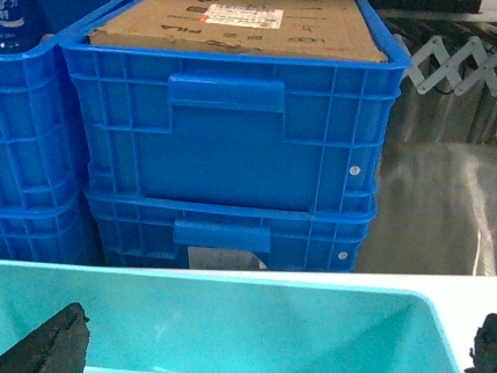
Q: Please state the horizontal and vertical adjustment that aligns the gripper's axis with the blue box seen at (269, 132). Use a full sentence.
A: To line the gripper up with the blue box seen at (269, 132) in its own frame, it should move 1.4 cm right and 8.1 cm down.
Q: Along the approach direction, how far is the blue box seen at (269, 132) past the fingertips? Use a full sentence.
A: The forward offset of the blue box seen at (269, 132) from the gripper's fingertips along the gripper's axis is 34.5 cm.
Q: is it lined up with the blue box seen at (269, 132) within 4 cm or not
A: No
